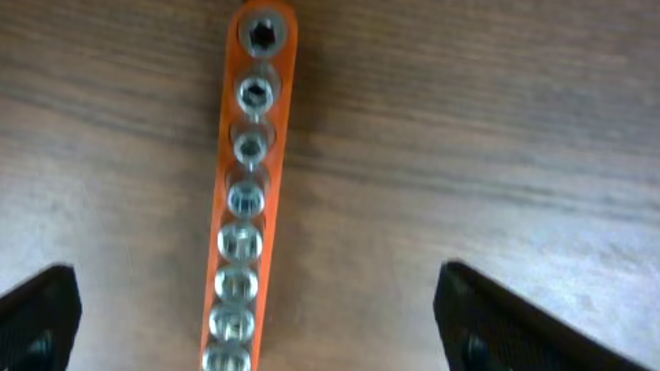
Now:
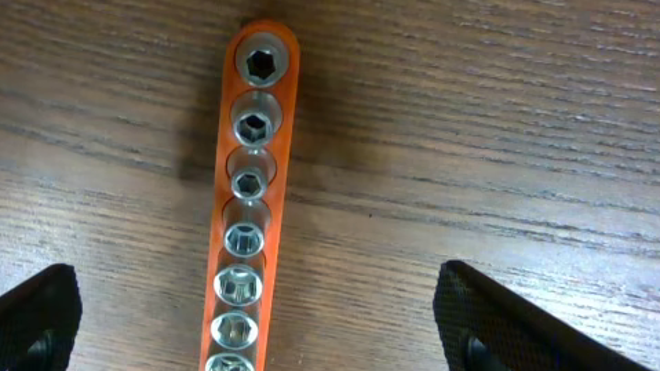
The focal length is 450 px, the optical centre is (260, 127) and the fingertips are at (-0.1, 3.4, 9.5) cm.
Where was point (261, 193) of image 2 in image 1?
[261, 158]
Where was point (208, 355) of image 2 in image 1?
[211, 309]
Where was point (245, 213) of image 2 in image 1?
[247, 176]
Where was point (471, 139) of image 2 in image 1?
[459, 110]
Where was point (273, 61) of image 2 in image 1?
[274, 33]
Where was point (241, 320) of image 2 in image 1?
[243, 278]
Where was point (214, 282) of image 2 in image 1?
[217, 239]
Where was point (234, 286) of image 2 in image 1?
[236, 246]
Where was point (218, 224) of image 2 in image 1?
[221, 186]
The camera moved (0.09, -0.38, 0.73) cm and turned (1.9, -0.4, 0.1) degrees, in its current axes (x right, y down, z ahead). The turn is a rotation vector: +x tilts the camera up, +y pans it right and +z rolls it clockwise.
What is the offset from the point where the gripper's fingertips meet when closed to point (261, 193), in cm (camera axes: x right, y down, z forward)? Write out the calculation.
Match in image 1: (261, 158)
Lens distortion: small
With the camera's turn undone = (261, 158) rotated by (-1.9, 0.4, -0.1) degrees = (264, 173)
Shift in y = 173 - 193 = -20 px
Pixels from centre = 173 - 127 = 46 px
Depth = (focal length · move down - pixels from centre · move ahead) / shift = (450 · (-0.38) - 46 · 0.73) / (-20) = (-171 - 33.58) / (-20) = -204.58 / (-20) = 10.2 cm
Right of the camera = (x - centre x) · depth / focal length = (261 - 260) · 10.2 / 450 = 0.0 cm
Down from the camera = (y - centre y) · depth / focal length = (193 - 127) · 10.2 / 450 = 1.5 cm
Offset = (right, down, depth) - fingertips = (0.0, 1.5, 10.2) - (-0.1, 3.4, 9.5) = (0.1, -1.9, 0.7) cm
Between the fingers? maybe
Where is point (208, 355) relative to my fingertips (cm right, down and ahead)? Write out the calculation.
Match in image 1: (211, 309)
Lens distortion: small
With the camera's turn undone = (211, 309) rotated by (-1.9, 0.4, -0.1) degrees = (214, 327)
Shift in y = 327 - 355 = -28 px
Pixels from centre = 327 - 127 = 200 px
Depth = (focal length · move down - pixels from centre · move ahead) / shift = (450 · (-0.38) - 200 · 0.73) / (-28) = (-171 - 146) / (-28) = -317 / (-28) = 11.3 cm
Right of the camera = (x - centre x) · depth / focal length = (208 - 260) · 11.3 / 450 = -1.3 cm
Down from the camera = (y - centre y) · depth / focal length = (355 - 127) · 11.3 / 450 = 5.7 cm
Offset = (right, down, depth) - fingertips = (-1.3, 5.7, 11.3) - (-0.1, 3.4, 9.5) = (-1.2, 2.3, 1.8) cm
Between the fingers? no
